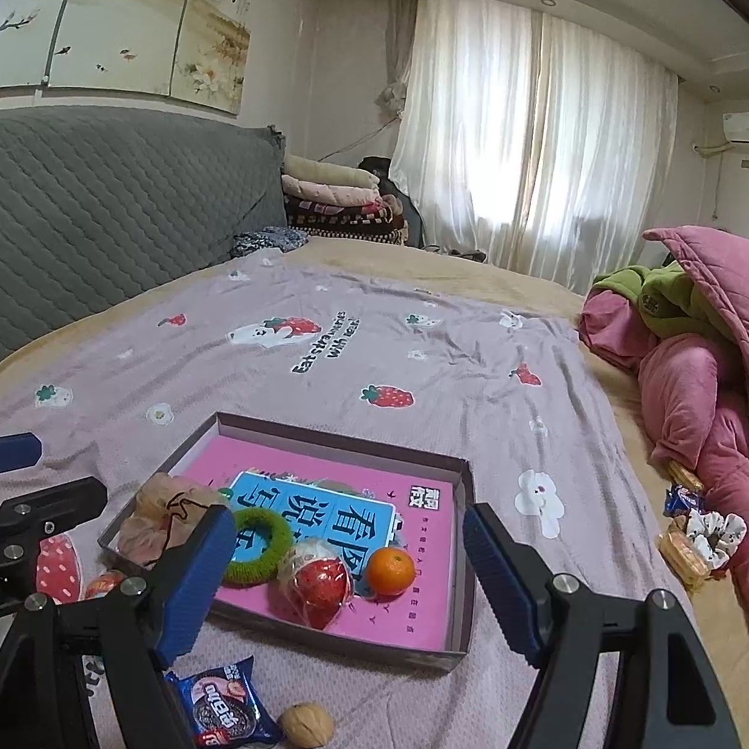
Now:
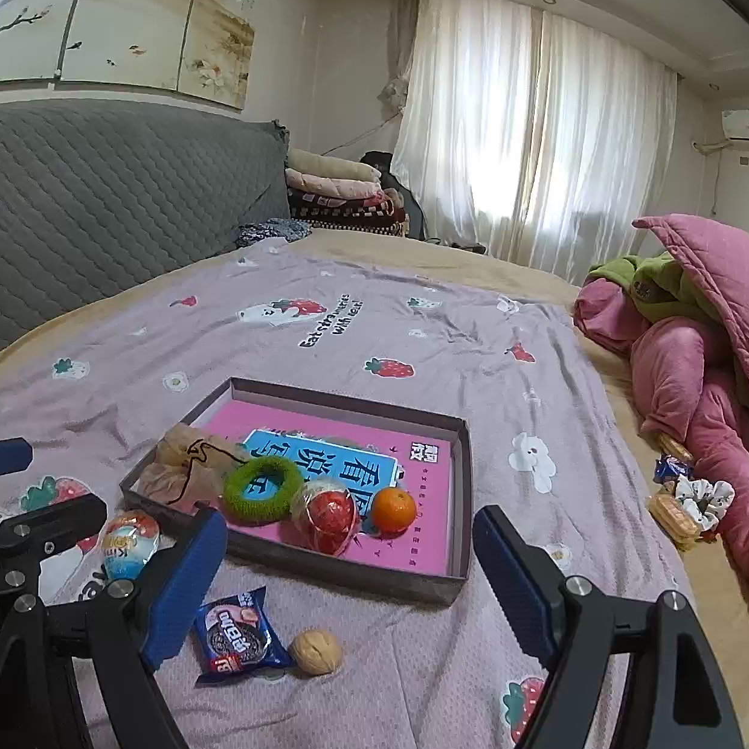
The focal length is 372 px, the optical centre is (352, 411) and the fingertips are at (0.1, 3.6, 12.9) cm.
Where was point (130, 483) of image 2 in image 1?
[109, 538]
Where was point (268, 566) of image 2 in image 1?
[256, 632]
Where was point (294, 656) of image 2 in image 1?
[284, 731]
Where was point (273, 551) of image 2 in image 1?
[261, 622]
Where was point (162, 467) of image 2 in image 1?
[142, 521]
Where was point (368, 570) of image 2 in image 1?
[362, 644]
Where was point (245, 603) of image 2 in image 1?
[232, 676]
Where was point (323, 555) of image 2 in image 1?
[313, 630]
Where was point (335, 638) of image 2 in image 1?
[327, 711]
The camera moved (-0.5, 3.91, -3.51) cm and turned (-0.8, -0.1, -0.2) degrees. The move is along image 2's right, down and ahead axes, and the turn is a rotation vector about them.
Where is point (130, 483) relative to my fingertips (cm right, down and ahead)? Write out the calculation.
Match in image 1: (109, 538)
Lens distortion: too large to triangulate
Depth ≈ 29.7 cm
Right of the camera ≈ -20.7 cm
Down from the camera ≈ 6.8 cm
From the fingertips = (right, down, depth) - fingertips = (-20.7, 6.8, 29.7) - (0.1, 3.6, 12.9) = (-20.8, 3.2, 16.8) cm
Between the fingers? no
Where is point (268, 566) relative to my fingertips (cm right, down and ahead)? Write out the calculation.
Match in image 1: (256, 632)
Lens distortion: too large to triangulate
Depth ≈ 27.8 cm
Right of the camera ≈ -6.8 cm
Down from the camera ≈ 12.7 cm
From the fingertips = (right, down, depth) - fingertips = (-6.8, 12.7, 27.8) - (0.1, 3.6, 12.9) = (-6.9, 9.1, 14.9) cm
Between the fingers? no
